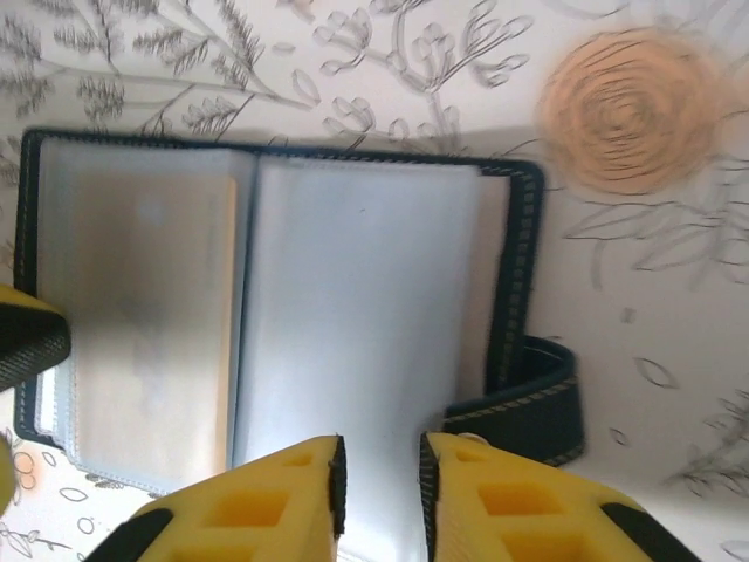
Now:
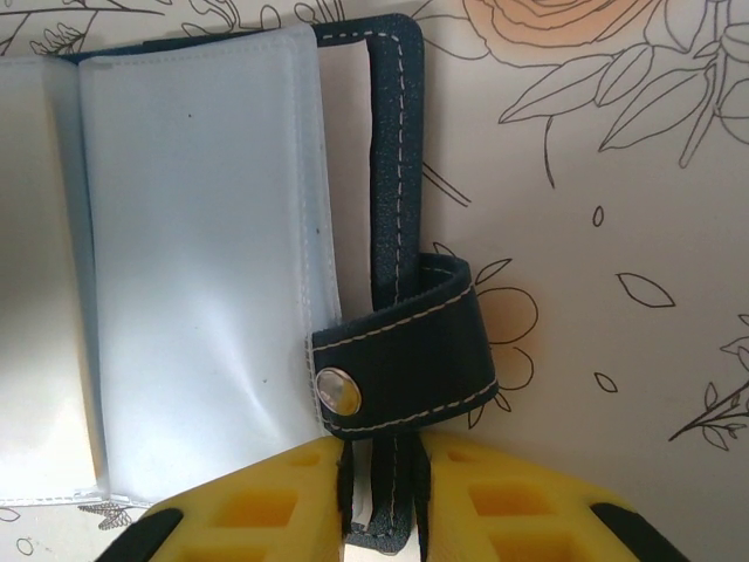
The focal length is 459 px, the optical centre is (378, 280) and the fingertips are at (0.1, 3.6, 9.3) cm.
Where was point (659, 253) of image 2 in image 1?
[668, 348]
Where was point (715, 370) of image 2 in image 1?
[697, 436]
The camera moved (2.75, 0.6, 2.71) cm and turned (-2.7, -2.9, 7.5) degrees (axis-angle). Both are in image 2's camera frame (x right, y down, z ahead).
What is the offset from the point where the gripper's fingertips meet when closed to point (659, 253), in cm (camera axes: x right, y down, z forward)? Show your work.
In image 1: (668, 348)
Lens distortion: small
Without the rotation = (668, 348) rotated by (2.7, 2.9, -7.5) degrees = (706, 287)
Disparity in x = 706 - 659 = 47 px
Pixels from centre = 706 - 378 = 328 px
Depth = (focal length · move right - pixels from centre · move ahead) / disparity = (459 · 2.75 - 328 · 2.71) / 47 = (1262.25 - 888.88) / 47 = 373.37 / 47 = 7.9 cm
Right of the camera = (x - centre x) · depth / focal length = (659 - 378) · 7.9 / 459 = 4.8 cm
Down from the camera = (y - centre y) · depth / focal length = (253 - 280) · 7.9 / 459 = -0.5 cm
From the fingertips = (right, down, depth) - fingertips = (4.8, -0.5, 7.9) - (0.1, 3.6, 9.3) = (4.7, -4.1, -1.4) cm
If I closed now, would that point be between the fingertips? no
